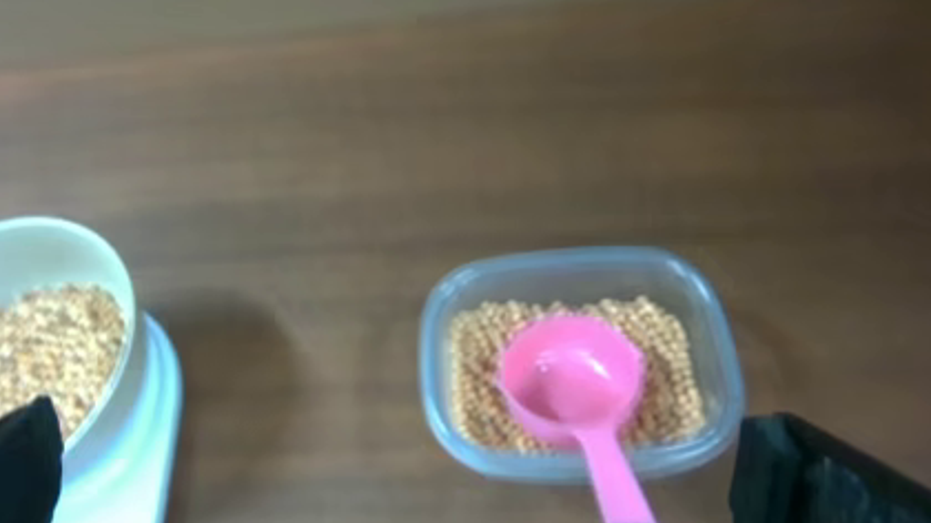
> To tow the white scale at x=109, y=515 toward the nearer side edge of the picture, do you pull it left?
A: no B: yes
B
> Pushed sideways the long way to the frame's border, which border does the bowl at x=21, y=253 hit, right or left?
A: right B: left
A
